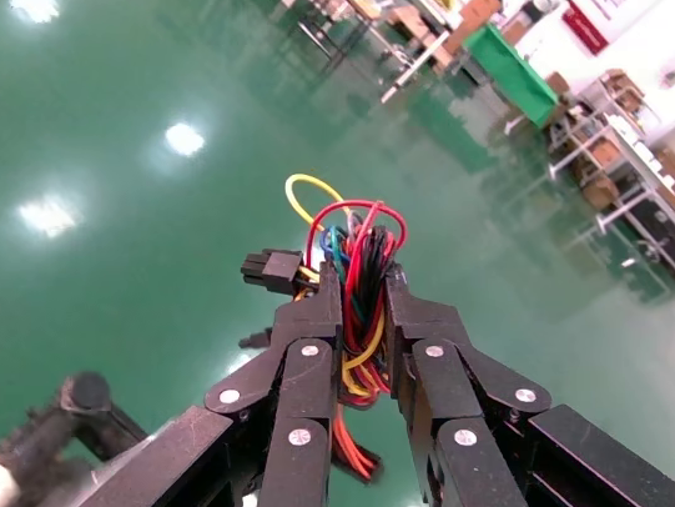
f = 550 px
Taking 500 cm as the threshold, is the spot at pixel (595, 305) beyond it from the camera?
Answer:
no
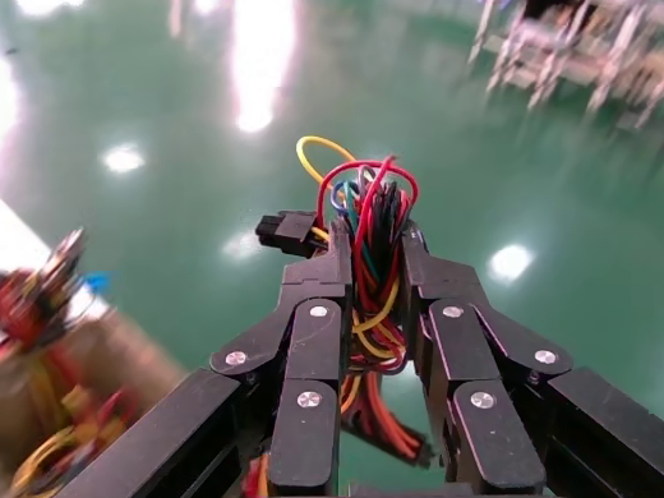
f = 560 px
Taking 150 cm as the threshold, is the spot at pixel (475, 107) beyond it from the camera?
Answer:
yes
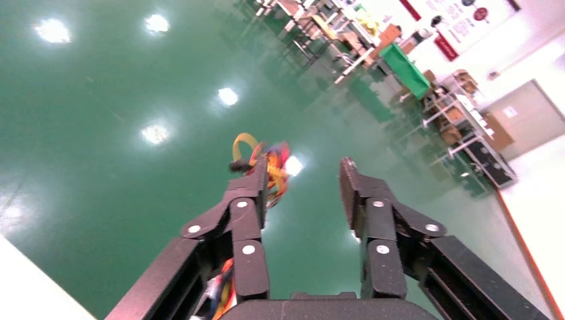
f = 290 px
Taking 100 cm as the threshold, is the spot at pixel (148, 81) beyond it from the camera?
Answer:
yes
